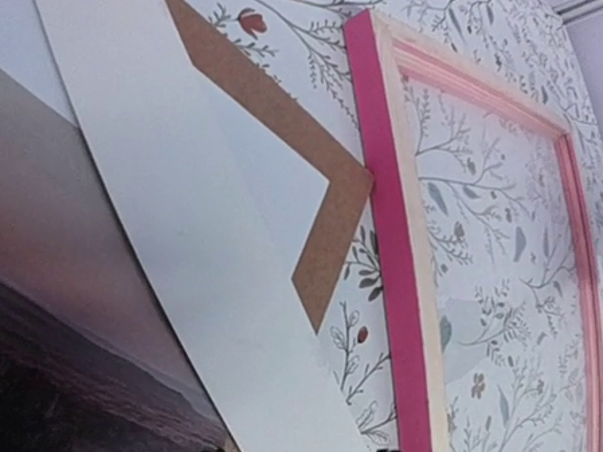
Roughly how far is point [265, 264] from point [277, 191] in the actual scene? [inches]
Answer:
1.2 inches
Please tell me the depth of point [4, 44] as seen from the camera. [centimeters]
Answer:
11.7 centimeters
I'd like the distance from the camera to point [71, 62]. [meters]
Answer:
0.131 meters
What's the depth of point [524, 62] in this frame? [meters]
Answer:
0.422 meters
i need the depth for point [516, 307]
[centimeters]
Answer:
29.7 centimeters
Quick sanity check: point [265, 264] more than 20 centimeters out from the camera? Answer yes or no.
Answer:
no
